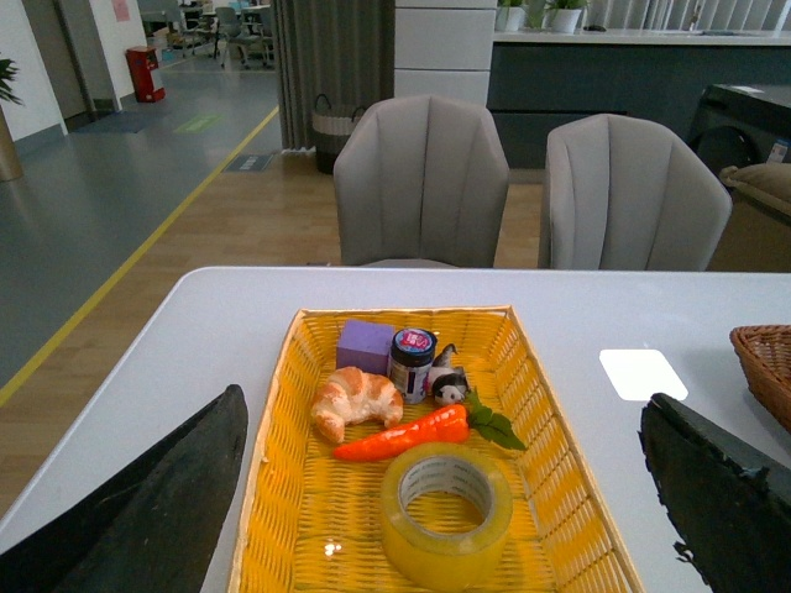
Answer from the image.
If the end effector travels 4 in straight along where it's pointed, does it stop short of the basket at 309,499? (yes/no)
Answer:
Yes
What vertical offset, in the gripper frame, lies between the basket at 309,499 and the gripper's approach axis (inches)? Digits only. Count down as positive.
Answer:
12.1
Estimate the distance between the camera and the tape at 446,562. I need it in inches. Digits only.
Answer:
14.3
I'm the arm. In my wrist camera, how far is the tape above or below where I'm pointing (inches)? Digits only. Count down as positive.
Answer:
11.0
Figure out whether the tape lies left or right of the hand.
Answer:
right
